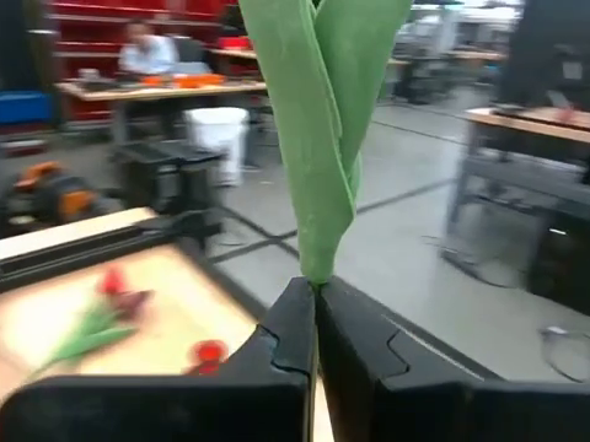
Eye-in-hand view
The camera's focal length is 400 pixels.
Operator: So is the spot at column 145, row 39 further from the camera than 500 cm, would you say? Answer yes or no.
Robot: No.
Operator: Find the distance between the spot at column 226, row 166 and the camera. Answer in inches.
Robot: About 124.1 in from the camera.
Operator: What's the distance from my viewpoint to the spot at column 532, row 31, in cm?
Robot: The spot at column 532, row 31 sits about 244.4 cm away.
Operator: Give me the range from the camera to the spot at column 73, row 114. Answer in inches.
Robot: Roughly 144.7 in from the viewpoint.
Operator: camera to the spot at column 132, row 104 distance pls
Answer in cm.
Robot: I'd estimate 315.4 cm.
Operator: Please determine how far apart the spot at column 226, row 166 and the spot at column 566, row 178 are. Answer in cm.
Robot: Looks like 225.7 cm.
